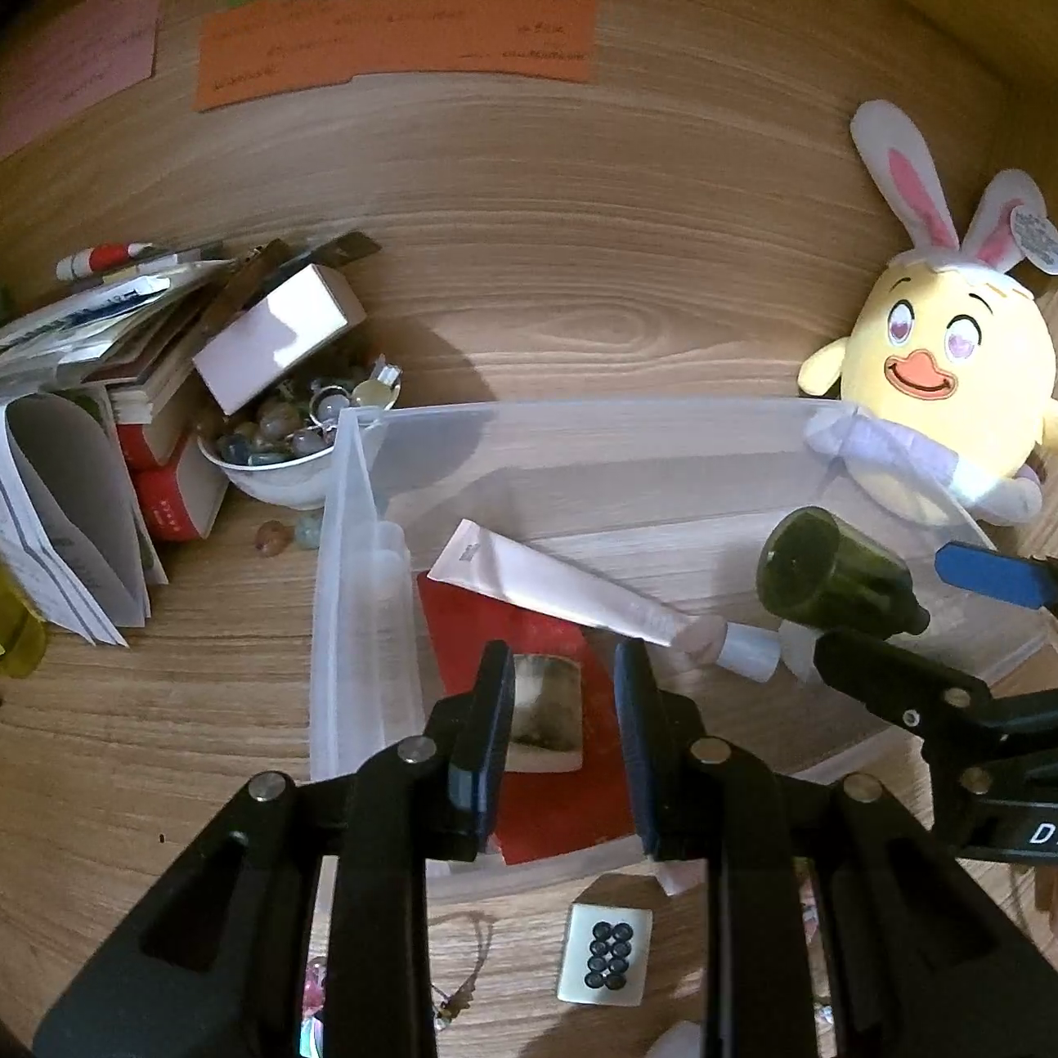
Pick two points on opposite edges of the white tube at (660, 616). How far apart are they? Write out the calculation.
Real size ≈ 14.4 cm
Endpoints: (444, 547), (778, 654)
Apparent size = √((778 − 444)² + (654 − 547)²) = 351 px
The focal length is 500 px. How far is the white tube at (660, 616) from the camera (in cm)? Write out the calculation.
Distance from the camera = focal length × real size / apparent size = 500 × 14.4 / 351 = 20.5 cm
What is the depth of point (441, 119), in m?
0.18
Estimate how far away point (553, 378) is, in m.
0.31
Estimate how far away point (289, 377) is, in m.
0.20
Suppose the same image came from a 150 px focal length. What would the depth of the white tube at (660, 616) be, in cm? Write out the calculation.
Distance from the camera = focal length × real size / apparent size = 150 × 14.4 / 351 = 6.2 cm
